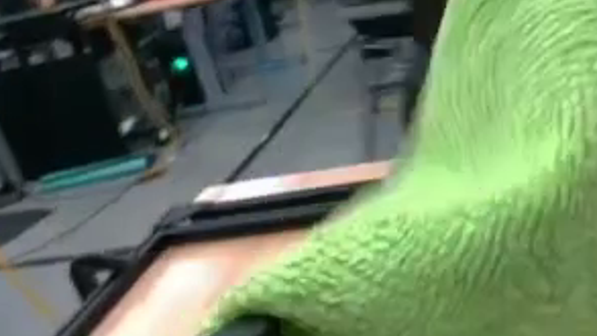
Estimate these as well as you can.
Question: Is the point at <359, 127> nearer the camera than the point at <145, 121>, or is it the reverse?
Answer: The point at <359, 127> is closer to the camera.

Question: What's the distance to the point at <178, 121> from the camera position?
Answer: Looks like 5.29 m.

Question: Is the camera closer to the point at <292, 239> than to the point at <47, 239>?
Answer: Yes

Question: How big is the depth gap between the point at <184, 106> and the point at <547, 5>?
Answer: Just about 5.35 m.

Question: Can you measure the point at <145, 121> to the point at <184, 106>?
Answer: 0.75 m or so.

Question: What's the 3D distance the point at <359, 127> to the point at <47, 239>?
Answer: roughly 1.80 m

